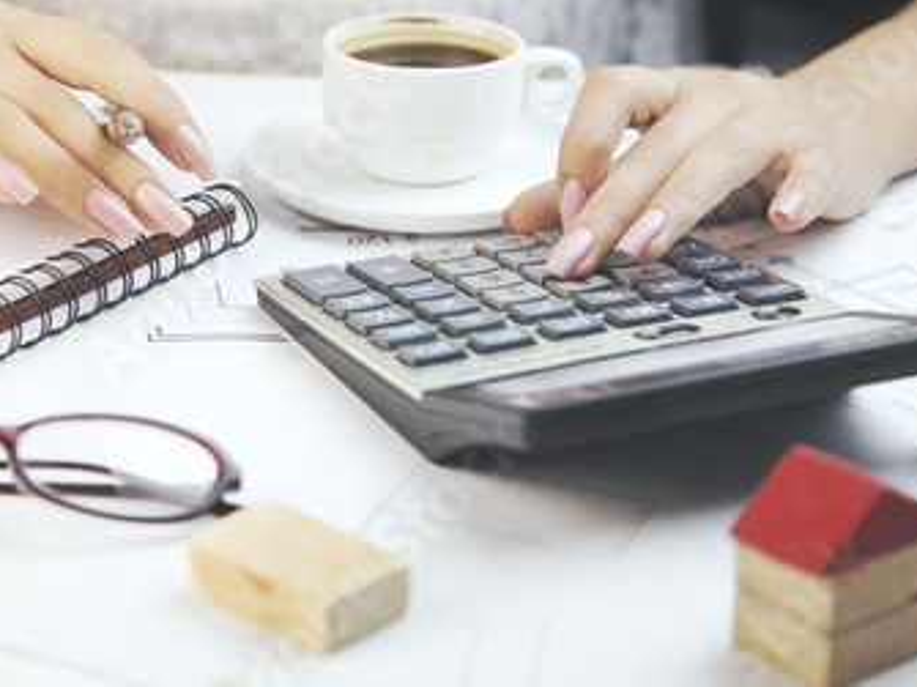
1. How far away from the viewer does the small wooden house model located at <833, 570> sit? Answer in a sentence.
The distance between the lens and the small wooden house model located at <833, 570> is 50.1 centimetres.
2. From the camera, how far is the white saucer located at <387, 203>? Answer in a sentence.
The estimated depth of the white saucer located at <387, 203> from the camera is 74.7 centimetres.
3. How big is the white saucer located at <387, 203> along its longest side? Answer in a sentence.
The longest side of the white saucer located at <387, 203> is approximately 11.0 centimetres.
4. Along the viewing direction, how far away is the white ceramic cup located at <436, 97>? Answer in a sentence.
The camera sees the white ceramic cup located at <436, 97> at a depth of 74.6 centimetres.
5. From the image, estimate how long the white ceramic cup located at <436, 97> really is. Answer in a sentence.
The maximum extent of the white ceramic cup located at <436, 97> is roughly 9.1 centimetres.
